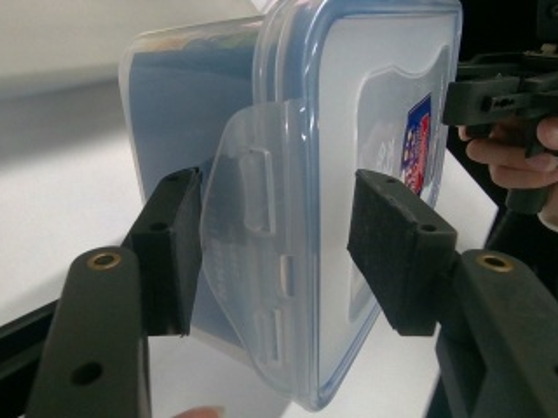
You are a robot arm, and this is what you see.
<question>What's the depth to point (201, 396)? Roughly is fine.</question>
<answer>It's about 18 cm away.</answer>
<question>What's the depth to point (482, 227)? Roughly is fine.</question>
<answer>It's about 49 cm away.</answer>
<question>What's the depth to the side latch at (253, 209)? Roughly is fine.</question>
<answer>It's about 11 cm away.</answer>
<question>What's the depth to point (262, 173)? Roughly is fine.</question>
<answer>It's about 10 cm away.</answer>
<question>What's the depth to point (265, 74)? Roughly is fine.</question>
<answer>It's about 9 cm away.</answer>
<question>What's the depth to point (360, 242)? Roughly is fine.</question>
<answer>It's about 11 cm away.</answer>
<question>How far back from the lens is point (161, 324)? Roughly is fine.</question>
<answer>Roughly 8 cm from the viewpoint.</answer>
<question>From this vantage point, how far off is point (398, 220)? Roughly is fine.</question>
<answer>Maybe 9 cm.</answer>
